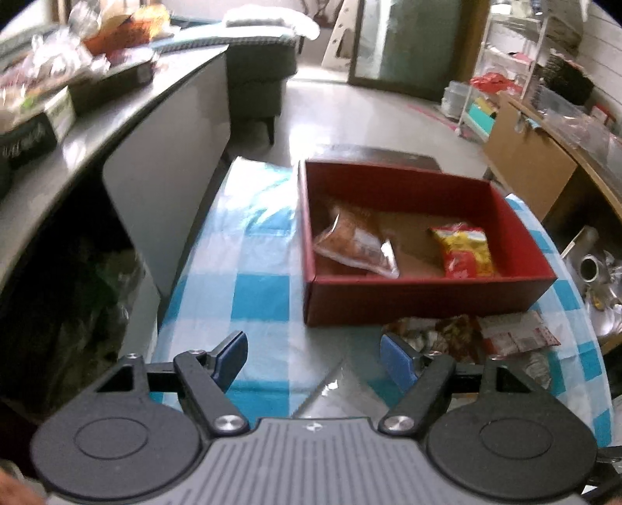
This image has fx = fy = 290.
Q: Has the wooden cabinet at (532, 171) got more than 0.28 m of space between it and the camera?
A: yes
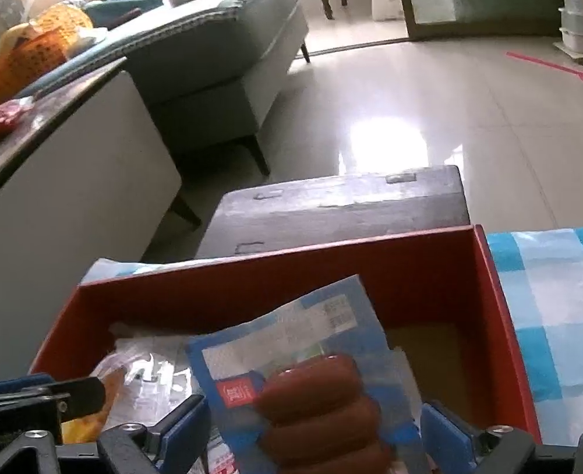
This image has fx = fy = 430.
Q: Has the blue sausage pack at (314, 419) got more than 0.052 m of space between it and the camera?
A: yes
